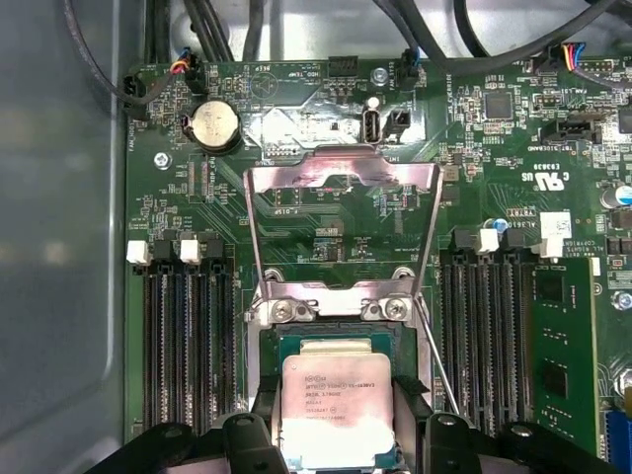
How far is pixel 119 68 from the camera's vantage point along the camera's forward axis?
16.6cm

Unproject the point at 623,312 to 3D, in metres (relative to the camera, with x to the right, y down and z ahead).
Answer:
(0.132, 0.030, 0.165)

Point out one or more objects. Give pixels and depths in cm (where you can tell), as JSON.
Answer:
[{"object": "green board", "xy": [503, 168], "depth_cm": 16.9}, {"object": "cpu cover", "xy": [341, 165]}]

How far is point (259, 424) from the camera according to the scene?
0.109 metres

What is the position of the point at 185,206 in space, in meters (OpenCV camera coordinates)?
(-0.055, -0.015, 0.168)

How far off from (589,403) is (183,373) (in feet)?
0.495

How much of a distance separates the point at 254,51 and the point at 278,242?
9.5 centimetres

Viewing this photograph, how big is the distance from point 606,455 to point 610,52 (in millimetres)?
181

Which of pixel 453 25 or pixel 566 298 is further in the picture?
pixel 453 25

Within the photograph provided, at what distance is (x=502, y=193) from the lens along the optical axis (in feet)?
0.552

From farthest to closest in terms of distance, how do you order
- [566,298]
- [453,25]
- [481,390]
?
[453,25] → [481,390] → [566,298]

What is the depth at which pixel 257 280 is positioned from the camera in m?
0.166

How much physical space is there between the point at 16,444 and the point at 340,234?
12.6 centimetres

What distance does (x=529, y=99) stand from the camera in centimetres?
17.1

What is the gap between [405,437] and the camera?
132 millimetres

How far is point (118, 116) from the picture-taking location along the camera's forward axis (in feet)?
0.546

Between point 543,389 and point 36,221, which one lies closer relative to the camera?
point 36,221

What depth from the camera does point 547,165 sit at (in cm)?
16.9
